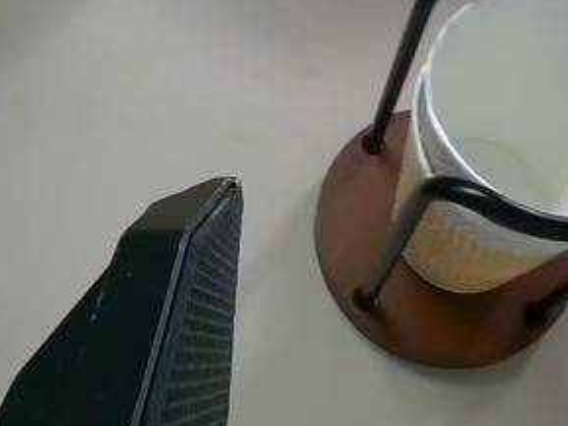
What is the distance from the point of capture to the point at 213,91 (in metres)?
0.325

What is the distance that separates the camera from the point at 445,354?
283mm

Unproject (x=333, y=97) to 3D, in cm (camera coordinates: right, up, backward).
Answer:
(2.1, 4.9, -32.7)

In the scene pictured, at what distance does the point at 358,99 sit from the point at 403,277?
0.082m

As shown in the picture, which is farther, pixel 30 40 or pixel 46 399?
pixel 30 40

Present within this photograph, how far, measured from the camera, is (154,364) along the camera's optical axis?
67 mm

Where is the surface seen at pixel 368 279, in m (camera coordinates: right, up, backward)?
(0.029, -0.022, -0.263)

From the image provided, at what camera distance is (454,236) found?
22.9cm

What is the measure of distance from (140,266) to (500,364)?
0.241 meters

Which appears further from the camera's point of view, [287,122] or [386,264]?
[287,122]

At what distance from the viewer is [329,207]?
0.302m

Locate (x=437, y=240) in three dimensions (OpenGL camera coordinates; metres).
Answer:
(0.048, -0.008, -0.244)

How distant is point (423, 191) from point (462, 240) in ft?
0.131

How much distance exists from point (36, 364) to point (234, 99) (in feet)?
0.858

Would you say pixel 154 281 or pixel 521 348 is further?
pixel 521 348

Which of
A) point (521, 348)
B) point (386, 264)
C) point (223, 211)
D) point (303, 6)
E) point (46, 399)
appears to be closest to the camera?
point (46, 399)

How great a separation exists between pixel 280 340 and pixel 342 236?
45 mm

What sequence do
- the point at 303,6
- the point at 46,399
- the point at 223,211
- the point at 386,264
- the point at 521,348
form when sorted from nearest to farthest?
the point at 46,399
the point at 223,211
the point at 386,264
the point at 521,348
the point at 303,6

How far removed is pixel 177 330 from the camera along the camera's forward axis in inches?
2.76

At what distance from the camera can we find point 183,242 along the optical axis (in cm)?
7.9

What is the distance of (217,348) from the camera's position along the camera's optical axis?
84 millimetres

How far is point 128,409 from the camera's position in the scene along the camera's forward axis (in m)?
0.064

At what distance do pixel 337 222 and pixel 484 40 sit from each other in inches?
3.91
